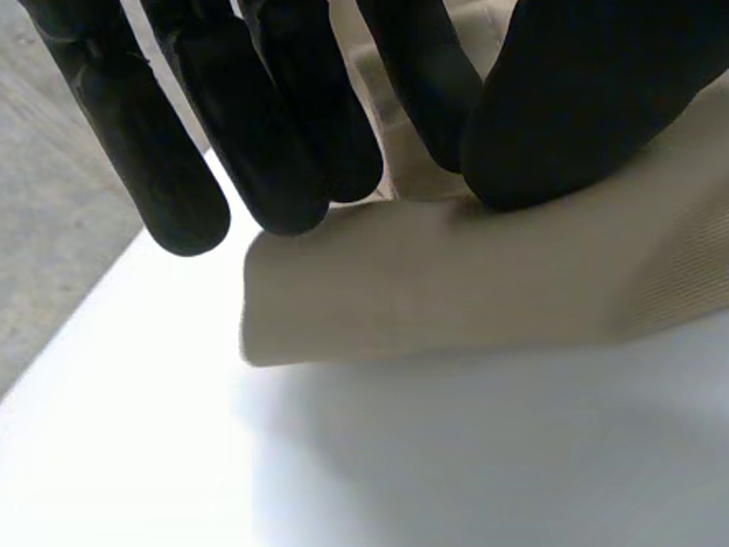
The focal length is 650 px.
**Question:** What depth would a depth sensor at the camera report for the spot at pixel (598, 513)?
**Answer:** About 3.8 inches.

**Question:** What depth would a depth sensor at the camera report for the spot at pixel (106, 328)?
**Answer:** About 14.2 inches.

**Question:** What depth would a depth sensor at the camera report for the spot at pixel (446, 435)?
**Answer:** About 5.0 inches.

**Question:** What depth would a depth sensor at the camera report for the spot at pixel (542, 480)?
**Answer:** About 4.2 inches.

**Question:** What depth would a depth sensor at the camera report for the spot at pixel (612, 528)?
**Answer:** About 3.7 inches.

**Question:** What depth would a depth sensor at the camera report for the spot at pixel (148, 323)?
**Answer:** About 12.1 inches.

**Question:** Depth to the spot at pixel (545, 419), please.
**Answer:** Approximately 4.5 inches.

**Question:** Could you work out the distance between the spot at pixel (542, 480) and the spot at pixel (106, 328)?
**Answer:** About 12.1 inches.

